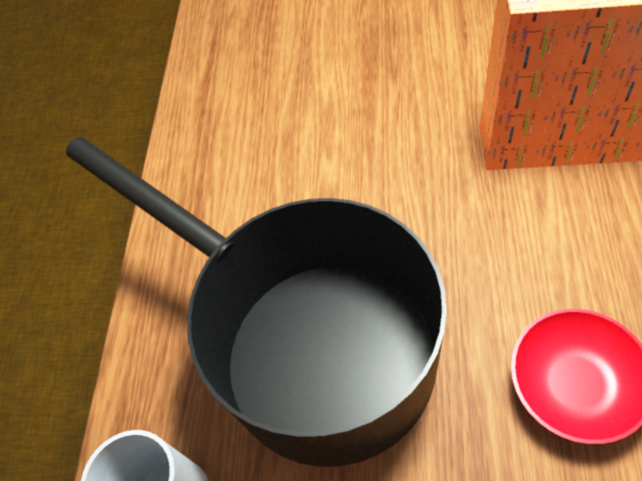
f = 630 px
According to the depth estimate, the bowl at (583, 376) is 21.4 inches from the camera.
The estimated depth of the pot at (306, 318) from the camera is 23.9 inches.
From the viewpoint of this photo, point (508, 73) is 21.8 inches away.
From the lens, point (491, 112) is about 24.3 inches away.
